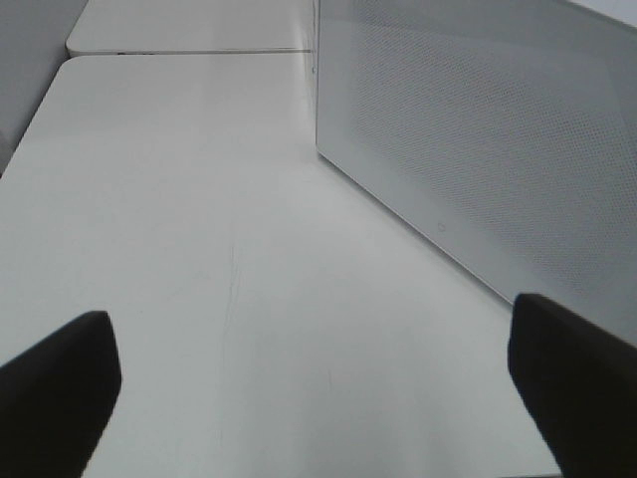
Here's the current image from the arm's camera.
Please report the distance between the lens and the surface at (590, 267). 332 mm.
how far away is the surface at (35, 335) from the camera in this shot 408 mm.
What is the depth value of the surface at (67, 301)? 429 mm.
Which lies at a shorter distance from the camera: the surface at (162, 75) or the surface at (430, 248)? The surface at (430, 248).
From where the camera sits, does the surface at (55, 21) lie nearer than the surface at (534, 69)? Write 1 for yes and 0 for no. 0
How far from the surface at (534, 69) is the surface at (430, 248)? 211 mm.
